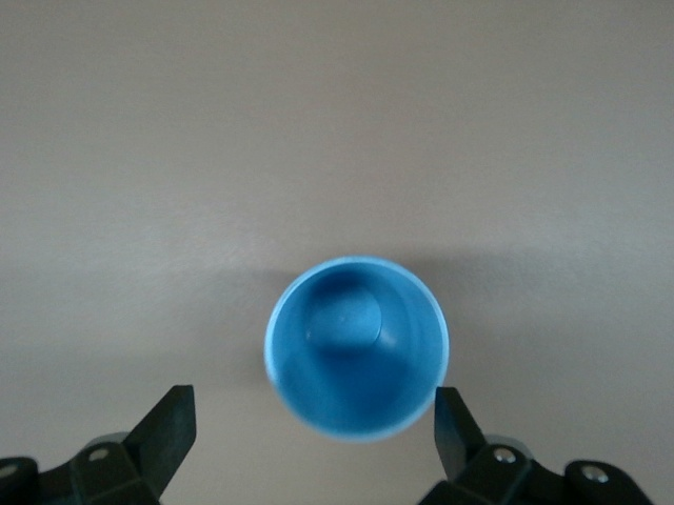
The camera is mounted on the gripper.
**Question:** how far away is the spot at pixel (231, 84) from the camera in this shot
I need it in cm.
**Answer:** about 28.5 centimetres

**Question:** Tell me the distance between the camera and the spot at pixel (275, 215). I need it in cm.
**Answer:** about 28.5 centimetres

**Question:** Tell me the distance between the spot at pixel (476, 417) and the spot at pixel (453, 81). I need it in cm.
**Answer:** about 24.2 centimetres

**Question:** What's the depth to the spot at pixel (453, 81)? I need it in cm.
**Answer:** about 29.4 centimetres

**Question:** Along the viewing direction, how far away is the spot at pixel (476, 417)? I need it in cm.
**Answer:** about 29.0 centimetres

